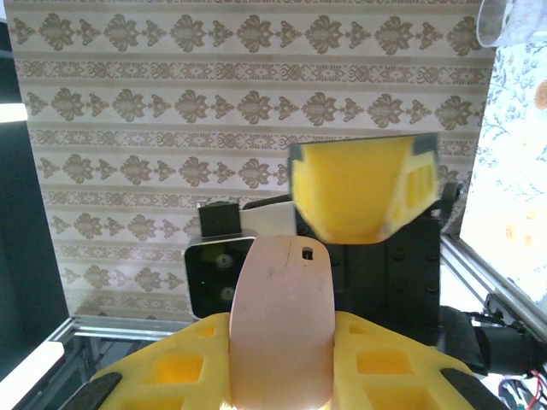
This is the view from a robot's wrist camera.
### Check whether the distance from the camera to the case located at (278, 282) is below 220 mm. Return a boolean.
true

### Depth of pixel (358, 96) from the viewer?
679 mm

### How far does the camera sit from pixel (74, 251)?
831 mm

